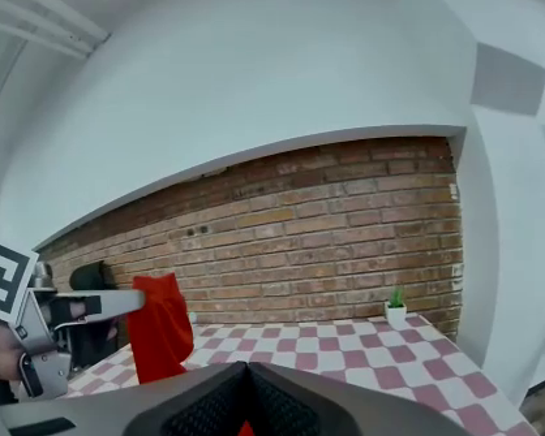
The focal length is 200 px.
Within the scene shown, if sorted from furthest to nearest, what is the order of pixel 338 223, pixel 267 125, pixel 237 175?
1. pixel 237 175
2. pixel 338 223
3. pixel 267 125

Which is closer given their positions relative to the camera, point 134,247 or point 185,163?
point 185,163

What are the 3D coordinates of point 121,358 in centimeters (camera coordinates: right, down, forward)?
(-56.5, 50.0, 48.1)

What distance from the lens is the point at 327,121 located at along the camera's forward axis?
0.637 meters

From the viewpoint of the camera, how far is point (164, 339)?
0.189 m

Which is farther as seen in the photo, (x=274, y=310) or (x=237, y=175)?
(x=237, y=175)

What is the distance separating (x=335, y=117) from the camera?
0.634m

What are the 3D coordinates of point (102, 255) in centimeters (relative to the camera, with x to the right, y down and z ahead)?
(-105.9, 18.3, 95.5)

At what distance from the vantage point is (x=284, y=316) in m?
0.736

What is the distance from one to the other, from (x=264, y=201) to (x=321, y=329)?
54.4 cm

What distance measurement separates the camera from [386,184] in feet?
2.356

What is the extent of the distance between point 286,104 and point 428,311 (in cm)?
94.5

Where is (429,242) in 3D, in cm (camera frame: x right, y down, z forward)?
(61.1, 6.6, 66.6)

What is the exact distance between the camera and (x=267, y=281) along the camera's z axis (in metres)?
0.764

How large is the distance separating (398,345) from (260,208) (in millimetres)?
677

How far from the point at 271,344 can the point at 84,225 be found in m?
1.417

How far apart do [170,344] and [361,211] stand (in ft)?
2.398

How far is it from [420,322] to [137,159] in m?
1.308

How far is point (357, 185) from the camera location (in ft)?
2.418

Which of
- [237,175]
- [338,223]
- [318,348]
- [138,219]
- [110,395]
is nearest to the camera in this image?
[110,395]

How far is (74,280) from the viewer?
2.696 ft

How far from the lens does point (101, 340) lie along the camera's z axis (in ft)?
0.450

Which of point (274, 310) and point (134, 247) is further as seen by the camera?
point (134, 247)
